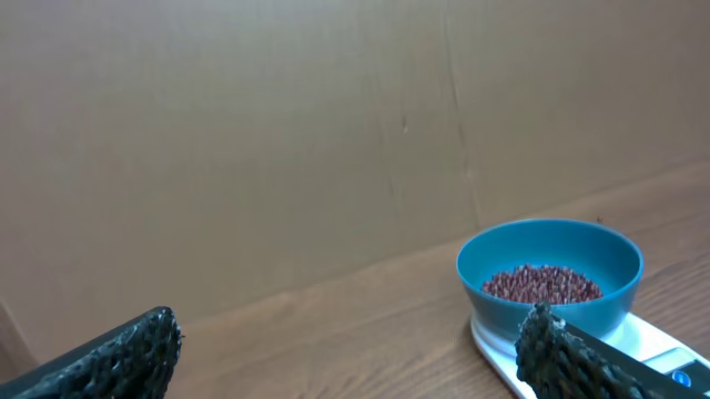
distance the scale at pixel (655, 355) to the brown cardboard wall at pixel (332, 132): 48.6 cm
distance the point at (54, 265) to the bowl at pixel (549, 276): 72.3 cm
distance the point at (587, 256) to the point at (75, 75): 71.7 cm
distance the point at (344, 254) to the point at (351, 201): 9.9 cm
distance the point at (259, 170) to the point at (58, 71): 31.1 cm
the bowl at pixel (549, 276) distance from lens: 40.8 cm
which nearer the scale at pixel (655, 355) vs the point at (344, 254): the scale at pixel (655, 355)
